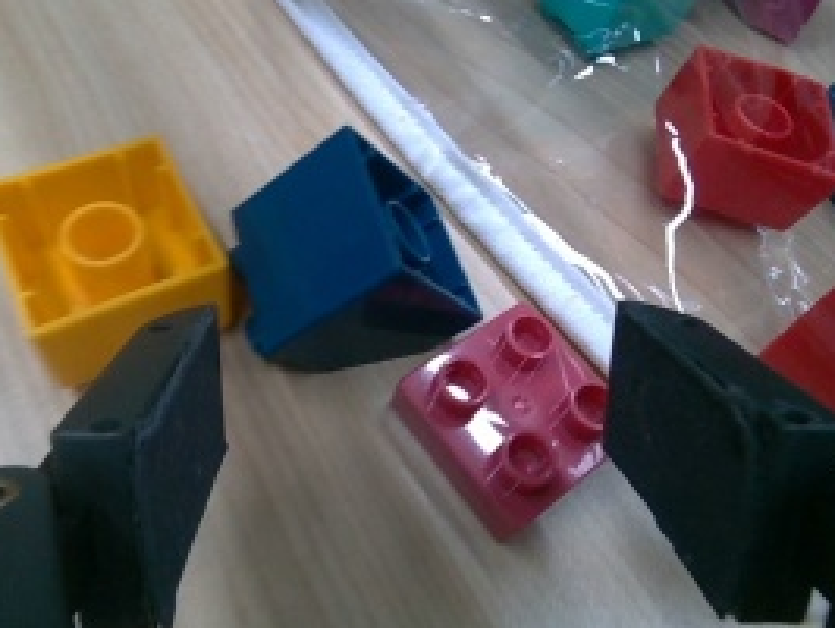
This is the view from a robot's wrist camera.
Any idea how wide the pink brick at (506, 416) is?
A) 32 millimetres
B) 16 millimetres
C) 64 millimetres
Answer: A
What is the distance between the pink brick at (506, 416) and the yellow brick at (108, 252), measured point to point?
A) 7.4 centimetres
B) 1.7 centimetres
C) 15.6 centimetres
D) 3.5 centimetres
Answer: A
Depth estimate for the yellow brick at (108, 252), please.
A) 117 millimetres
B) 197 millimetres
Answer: A
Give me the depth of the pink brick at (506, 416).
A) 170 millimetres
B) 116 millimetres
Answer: B
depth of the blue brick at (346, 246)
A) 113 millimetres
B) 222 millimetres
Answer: A
